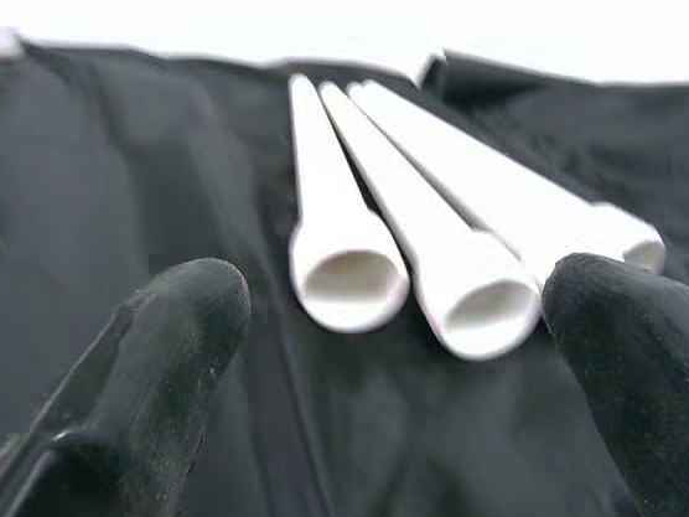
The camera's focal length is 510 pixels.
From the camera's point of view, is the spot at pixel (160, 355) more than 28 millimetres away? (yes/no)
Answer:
Yes
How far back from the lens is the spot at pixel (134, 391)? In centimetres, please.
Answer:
6.1 centimetres
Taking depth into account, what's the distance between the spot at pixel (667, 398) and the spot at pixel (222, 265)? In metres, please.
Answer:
0.073 metres
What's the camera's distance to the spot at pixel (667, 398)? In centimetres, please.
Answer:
6.5 centimetres
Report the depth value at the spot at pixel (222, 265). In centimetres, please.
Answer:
9.4 centimetres
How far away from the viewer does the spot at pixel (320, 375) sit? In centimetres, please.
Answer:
20.9 centimetres
